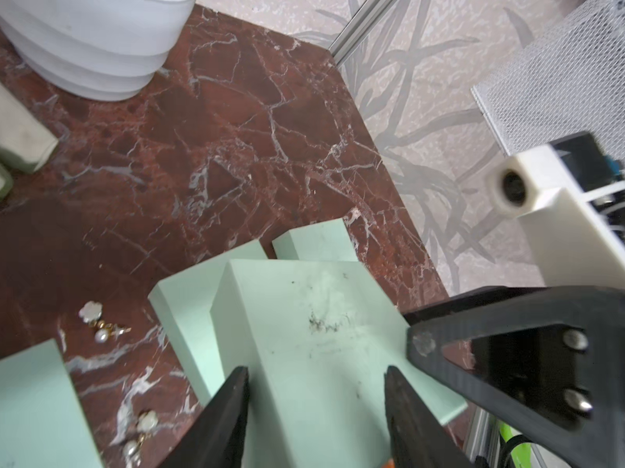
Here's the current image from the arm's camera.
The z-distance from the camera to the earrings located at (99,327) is 184 mm.
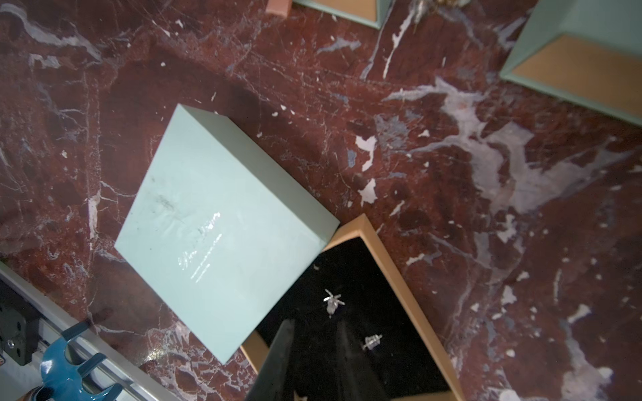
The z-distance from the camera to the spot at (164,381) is 198 mm.
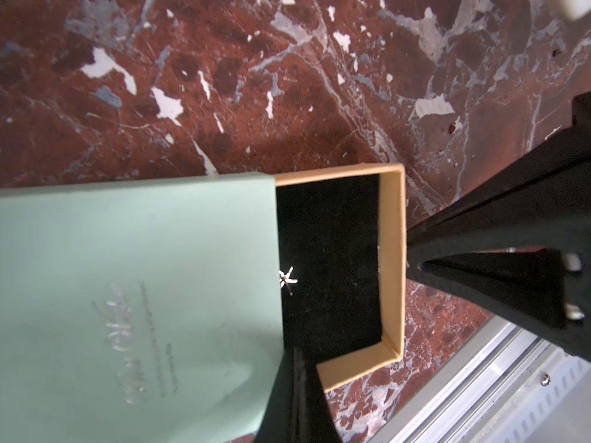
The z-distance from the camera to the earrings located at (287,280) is 110 mm.
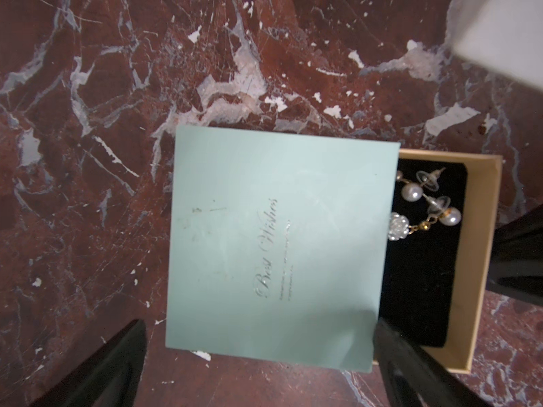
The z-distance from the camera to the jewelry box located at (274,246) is 97 mm.
